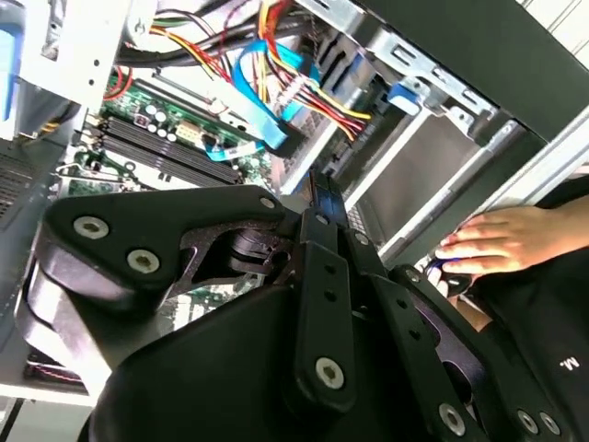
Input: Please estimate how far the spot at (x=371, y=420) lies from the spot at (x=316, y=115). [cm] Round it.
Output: They're about 21 centimeters apart.
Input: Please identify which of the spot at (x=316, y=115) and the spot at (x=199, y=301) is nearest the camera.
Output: the spot at (x=316, y=115)
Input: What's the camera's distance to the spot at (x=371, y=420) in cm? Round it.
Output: Depth: 7 centimeters.
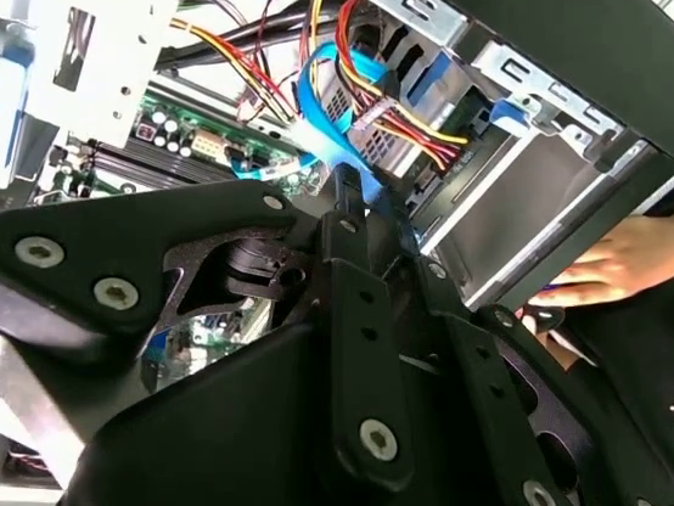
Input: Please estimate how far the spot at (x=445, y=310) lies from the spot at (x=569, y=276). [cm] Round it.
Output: They're about 42 centimeters apart.
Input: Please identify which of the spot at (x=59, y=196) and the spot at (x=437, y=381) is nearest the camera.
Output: the spot at (x=437, y=381)
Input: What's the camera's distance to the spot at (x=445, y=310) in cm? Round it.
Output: Depth: 11 centimeters.
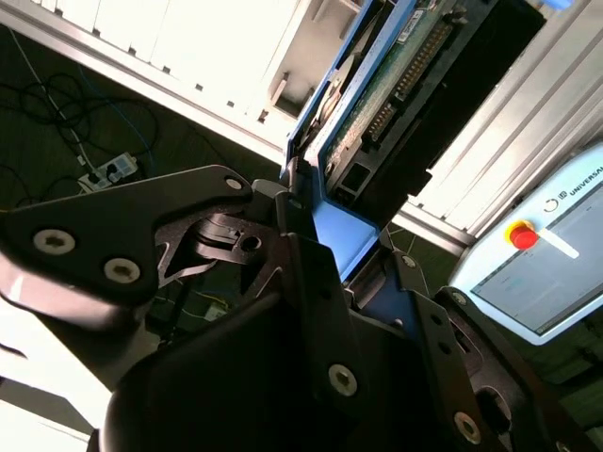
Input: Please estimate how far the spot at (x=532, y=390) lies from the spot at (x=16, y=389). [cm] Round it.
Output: They're about 36 centimeters apart.
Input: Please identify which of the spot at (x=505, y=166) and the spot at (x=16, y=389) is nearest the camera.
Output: the spot at (x=16, y=389)
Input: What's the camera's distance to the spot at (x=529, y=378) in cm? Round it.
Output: Depth: 10 centimeters.
